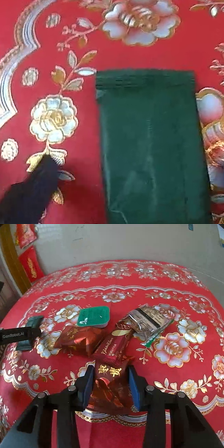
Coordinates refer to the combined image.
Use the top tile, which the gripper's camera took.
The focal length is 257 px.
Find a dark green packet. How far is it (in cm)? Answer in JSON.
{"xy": [153, 168], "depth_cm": 11.2}
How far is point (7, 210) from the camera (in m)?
0.070
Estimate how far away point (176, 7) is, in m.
0.166
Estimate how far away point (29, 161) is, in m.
0.121
